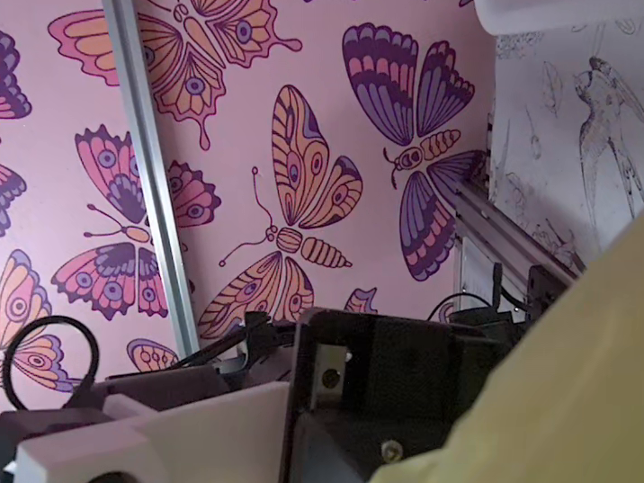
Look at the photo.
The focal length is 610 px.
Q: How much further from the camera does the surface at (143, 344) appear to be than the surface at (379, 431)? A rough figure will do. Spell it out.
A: sixty-six centimetres
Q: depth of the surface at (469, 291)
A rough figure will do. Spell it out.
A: eighty-three centimetres
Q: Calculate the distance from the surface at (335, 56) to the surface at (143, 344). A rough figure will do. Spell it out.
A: forty-three centimetres
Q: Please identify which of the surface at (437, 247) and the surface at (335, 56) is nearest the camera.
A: the surface at (335, 56)
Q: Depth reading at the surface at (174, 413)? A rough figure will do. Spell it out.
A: sixteen centimetres
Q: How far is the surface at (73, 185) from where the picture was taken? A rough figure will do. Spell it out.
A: seventy-four centimetres
